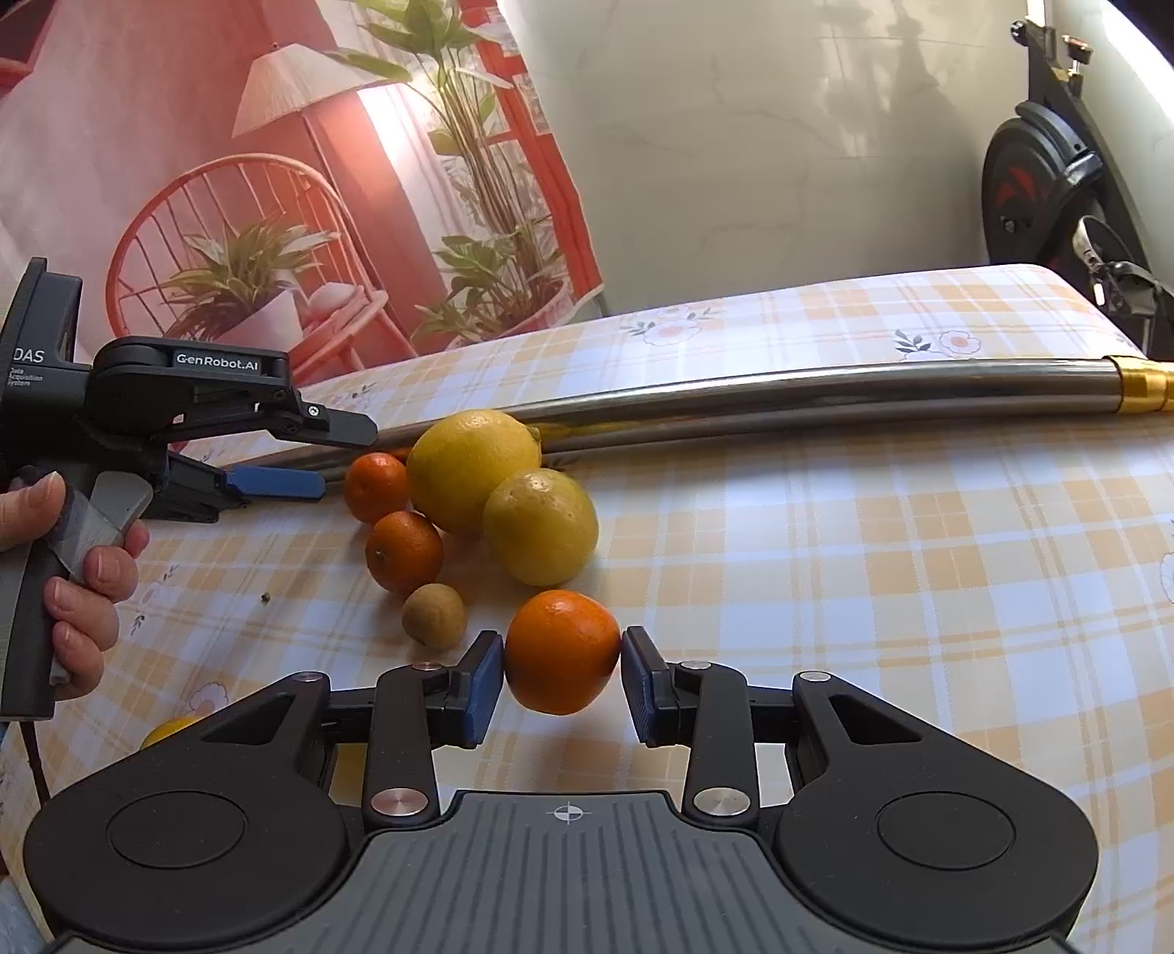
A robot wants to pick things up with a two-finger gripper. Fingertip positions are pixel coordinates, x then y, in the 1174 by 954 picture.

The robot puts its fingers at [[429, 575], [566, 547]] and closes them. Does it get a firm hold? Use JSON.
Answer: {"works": false, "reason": "finger_hits_object"}

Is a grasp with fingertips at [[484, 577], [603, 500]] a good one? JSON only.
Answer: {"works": true}

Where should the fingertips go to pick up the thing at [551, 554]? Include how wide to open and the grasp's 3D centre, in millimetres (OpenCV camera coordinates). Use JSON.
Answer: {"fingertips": [[468, 563], [630, 519]], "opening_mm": 72, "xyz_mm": [-7, 12, 228]}

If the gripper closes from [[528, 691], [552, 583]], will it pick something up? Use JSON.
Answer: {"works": false, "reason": "misses"}

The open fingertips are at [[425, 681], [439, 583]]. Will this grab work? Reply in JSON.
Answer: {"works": false, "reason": "blocked"}

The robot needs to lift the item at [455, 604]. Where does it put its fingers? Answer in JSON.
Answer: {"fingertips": [[420, 665], [462, 588]]}

